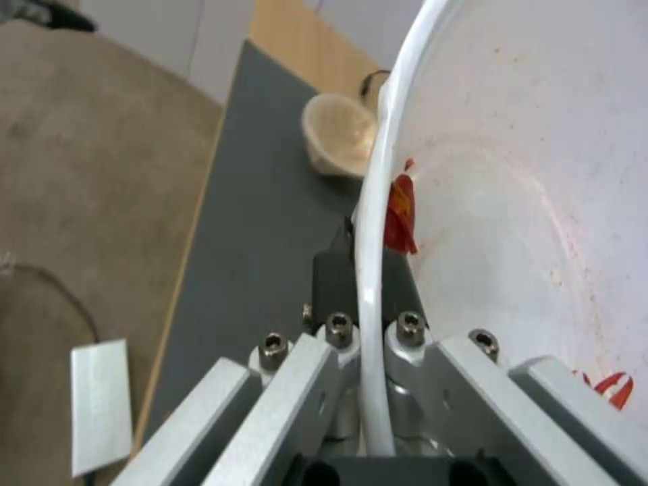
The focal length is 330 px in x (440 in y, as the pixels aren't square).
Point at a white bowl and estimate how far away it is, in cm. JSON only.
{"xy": [338, 127], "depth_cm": 69.4}
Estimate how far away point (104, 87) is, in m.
1.33
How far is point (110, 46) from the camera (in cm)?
141.6
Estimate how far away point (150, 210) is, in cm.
123.6
